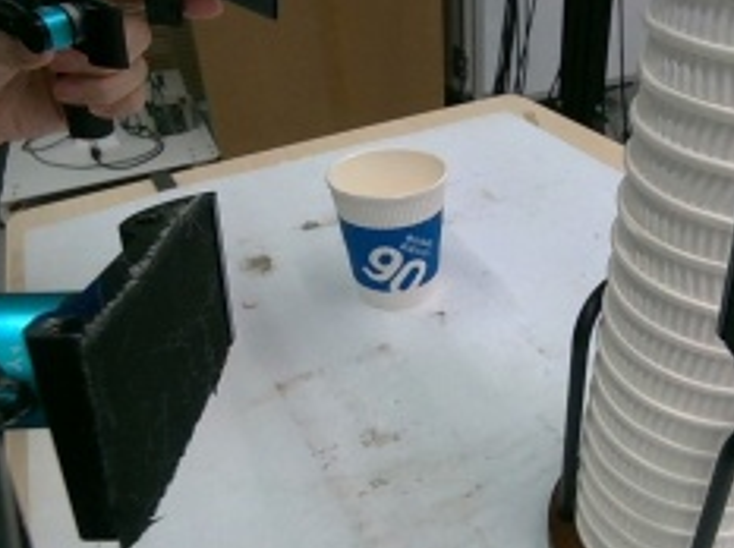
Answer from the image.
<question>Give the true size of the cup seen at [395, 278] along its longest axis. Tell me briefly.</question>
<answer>Measured along its longest side, the cup seen at [395, 278] is about 11 centimetres.</answer>
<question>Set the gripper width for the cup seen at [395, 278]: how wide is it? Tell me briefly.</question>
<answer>The true width of the cup seen at [395, 278] is 6 centimetres.</answer>
